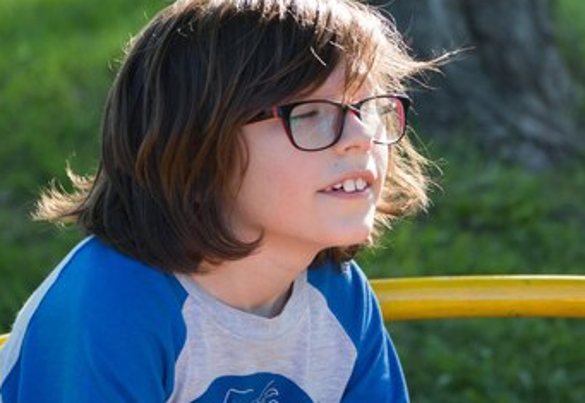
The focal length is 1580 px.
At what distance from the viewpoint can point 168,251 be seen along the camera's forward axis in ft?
5.71

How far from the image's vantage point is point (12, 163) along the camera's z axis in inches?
175

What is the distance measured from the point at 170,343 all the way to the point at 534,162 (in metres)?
3.01

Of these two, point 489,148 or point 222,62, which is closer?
point 222,62

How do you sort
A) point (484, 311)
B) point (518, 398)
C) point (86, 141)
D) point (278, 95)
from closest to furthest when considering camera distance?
point (278, 95) → point (484, 311) → point (518, 398) → point (86, 141)

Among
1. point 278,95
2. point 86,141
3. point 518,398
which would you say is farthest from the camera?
point 86,141

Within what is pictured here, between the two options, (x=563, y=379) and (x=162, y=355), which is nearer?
(x=162, y=355)

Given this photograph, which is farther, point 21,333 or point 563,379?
point 563,379

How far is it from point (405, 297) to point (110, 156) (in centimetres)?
48

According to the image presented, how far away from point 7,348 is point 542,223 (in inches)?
105

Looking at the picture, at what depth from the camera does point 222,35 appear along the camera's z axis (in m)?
1.73

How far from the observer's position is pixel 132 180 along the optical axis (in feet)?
5.93

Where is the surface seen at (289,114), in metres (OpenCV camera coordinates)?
(0.00, -0.09, 1.72)

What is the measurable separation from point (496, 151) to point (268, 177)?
9.61 feet

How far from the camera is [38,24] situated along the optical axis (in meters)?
5.42

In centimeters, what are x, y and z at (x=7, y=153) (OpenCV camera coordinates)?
(-80, -13, 446)

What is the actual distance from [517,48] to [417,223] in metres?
0.85

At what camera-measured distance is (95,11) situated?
5585 millimetres

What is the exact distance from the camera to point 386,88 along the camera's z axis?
1877 mm

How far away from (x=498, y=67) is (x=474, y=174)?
0.50 meters

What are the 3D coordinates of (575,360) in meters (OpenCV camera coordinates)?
(0.65, 0.37, 3.64)

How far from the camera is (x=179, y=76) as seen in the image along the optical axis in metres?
1.74

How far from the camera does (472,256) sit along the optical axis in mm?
3989
